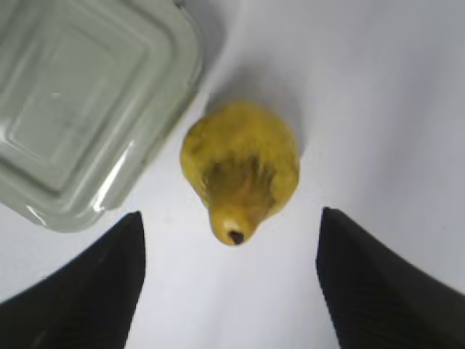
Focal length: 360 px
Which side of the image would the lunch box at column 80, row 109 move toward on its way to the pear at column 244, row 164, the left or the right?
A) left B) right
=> B
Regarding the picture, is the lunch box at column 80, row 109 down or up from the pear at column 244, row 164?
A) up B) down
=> A
